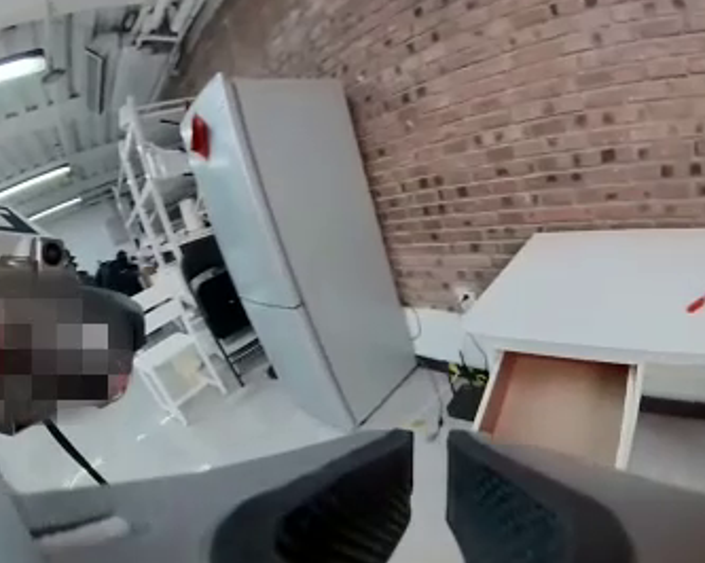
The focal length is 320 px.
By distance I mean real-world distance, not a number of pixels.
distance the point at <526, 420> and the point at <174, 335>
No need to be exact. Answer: The distance is about 94 in.
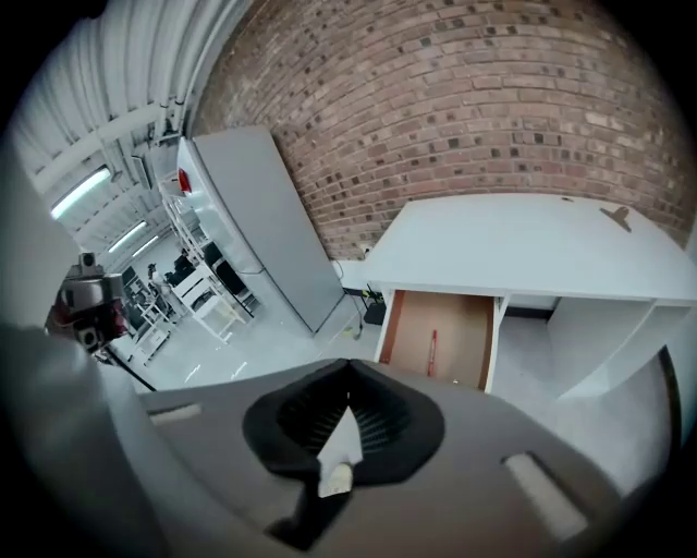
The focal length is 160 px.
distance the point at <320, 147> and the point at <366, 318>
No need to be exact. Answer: The distance is about 48 in.
